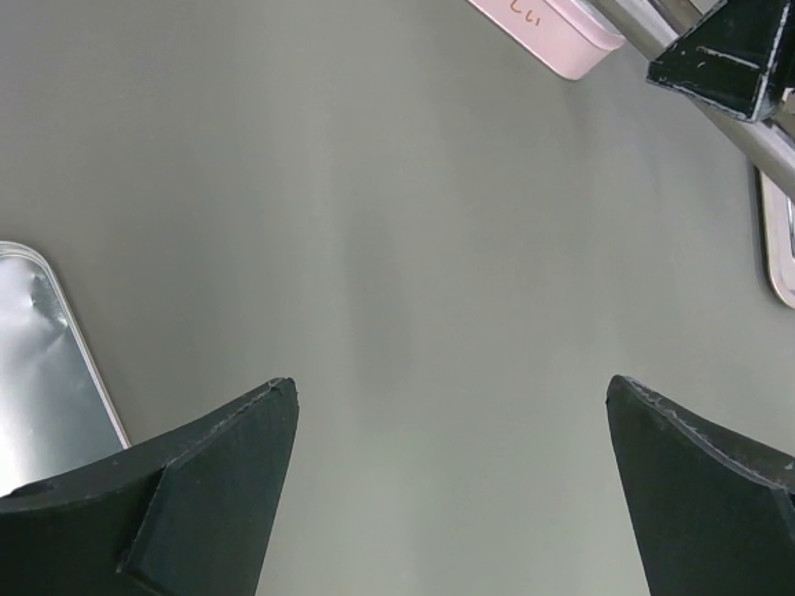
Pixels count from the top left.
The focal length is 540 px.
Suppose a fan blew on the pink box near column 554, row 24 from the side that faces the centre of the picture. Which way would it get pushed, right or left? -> right
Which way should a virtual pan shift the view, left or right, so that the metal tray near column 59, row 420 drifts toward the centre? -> left
